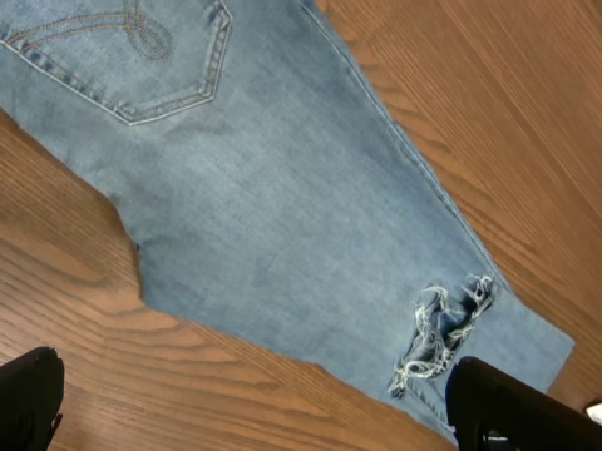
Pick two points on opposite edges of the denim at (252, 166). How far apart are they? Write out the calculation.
Real span: about 24.6 cm
Edges: (140, 261), (362, 74)
Apparent span = sqrt((362 - 140)^2 + (261 - 74)^2) = 290 px
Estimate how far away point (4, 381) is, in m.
0.074
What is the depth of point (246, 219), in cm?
33.6
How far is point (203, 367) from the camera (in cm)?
34.0
